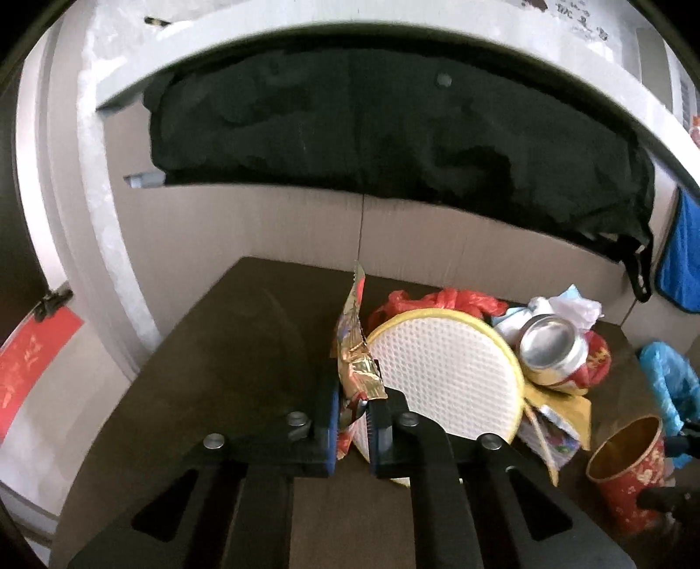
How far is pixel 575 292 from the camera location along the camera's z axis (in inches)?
7.73

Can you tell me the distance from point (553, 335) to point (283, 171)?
0.292 m

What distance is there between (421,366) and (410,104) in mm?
217

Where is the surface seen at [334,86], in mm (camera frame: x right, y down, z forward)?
(-16, -198, 198)

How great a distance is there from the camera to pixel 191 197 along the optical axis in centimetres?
31.7

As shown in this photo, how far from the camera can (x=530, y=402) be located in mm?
131

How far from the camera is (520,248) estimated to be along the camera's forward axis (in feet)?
0.851

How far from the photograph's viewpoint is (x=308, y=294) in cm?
28.3

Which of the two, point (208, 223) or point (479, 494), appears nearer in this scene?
point (479, 494)

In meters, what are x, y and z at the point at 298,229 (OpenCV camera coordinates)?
(-0.063, -0.080, 0.314)

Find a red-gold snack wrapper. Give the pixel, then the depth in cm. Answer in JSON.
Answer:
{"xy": [357, 350], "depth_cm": 10.2}

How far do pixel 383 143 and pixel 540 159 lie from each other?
0.158m

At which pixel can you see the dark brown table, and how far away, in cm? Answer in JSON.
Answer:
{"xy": [228, 358], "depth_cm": 20.6}

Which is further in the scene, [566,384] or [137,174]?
[137,174]

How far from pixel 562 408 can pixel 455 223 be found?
20.9 cm

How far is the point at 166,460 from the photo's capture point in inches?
4.94

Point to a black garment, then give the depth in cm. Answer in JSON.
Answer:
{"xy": [393, 131], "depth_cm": 21.0}

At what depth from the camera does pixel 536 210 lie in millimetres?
222

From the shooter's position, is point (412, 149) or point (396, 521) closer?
point (396, 521)

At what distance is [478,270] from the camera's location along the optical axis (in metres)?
0.289
